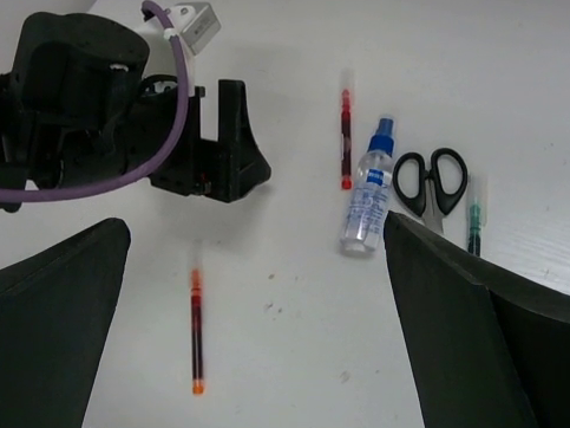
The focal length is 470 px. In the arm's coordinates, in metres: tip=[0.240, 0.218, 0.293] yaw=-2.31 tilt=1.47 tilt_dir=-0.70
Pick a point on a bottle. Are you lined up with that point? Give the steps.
Bottle: pixel (367, 209)
Spot straight below the gripper: (397, 369)
Gap right in the image ≈ -0.001 m
Gap up in the image ≈ 0.122 m
Image right, in the arm's axes = (cos(yaw), sin(yaw)) = (cos(-2.31), sin(-2.31)) = (-0.674, -0.739)
Image up, in the arm's axes = (-sin(yaw), cos(yaw)) = (0.739, -0.674)
Move = gap right * image right + gap up * image up = -0.001 * (-0.674, -0.739) + 0.122 * (0.739, -0.674) = (0.091, -0.081) m
Target = tip + move = (0.240, 0.218) + (0.091, -0.081) = (0.331, 0.137) m
Distance to move = sqrt(0.091^2 + (-0.081)^2) = 0.122 m
Lined up (within 0.02 m)? 0.122 >= 0.02, so no
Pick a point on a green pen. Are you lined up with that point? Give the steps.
Green pen: pixel (477, 180)
Spot straight below the gripper: (397, 369)
Gap right in the image ≈ 0.092 m
Gap up in the image ≈ 0.144 m
Image right, in the arm's axes = (cos(yaw), sin(yaw)) = (cos(-2.31), sin(-2.31)) = (-0.674, -0.739)
Image up, in the arm's axes = (-sin(yaw), cos(yaw)) = (0.739, -0.674)
Move = gap right * image right + gap up * image up = 0.092 * (-0.674, -0.739) + 0.144 * (0.739, -0.674) = (0.044, -0.165) m
Target = tip + move = (0.240, 0.218) + (0.044, -0.165) = (0.284, 0.053) m
Distance to move = sqrt(0.044^2 + (-0.165)^2) = 0.171 m
Lined up (within 0.02 m)? 0.171 >= 0.02, so no
